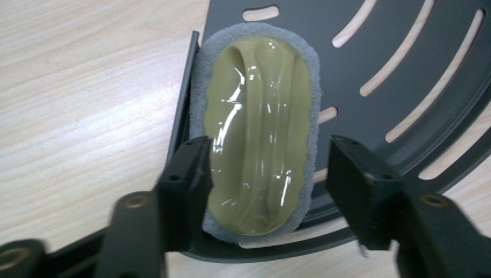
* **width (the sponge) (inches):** 3.1
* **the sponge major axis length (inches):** 5.5
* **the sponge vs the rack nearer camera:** sponge
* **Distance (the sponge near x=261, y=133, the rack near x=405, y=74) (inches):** 5.0
